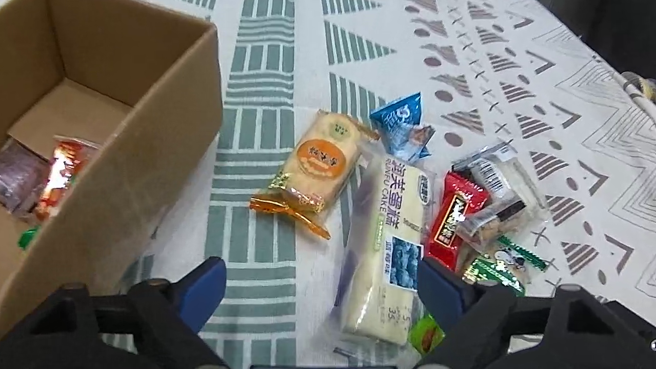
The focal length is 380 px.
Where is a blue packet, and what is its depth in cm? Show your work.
Location: (397, 122)
Edges: (393, 101), (416, 160)
Apparent size = sqrt((416 - 393)^2 + (160 - 101)^2) = 63 px
Real size: about 4.9 cm
Depth = focal length * real size / apparent size = 380 * 4.9 / 63 = 29.6 cm
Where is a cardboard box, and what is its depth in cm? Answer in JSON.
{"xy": [75, 59], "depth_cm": 23.4}
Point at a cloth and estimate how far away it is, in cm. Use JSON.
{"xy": [349, 26], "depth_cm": 36.9}
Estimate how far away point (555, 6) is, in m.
0.55
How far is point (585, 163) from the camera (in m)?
0.33
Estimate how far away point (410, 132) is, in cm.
27.1
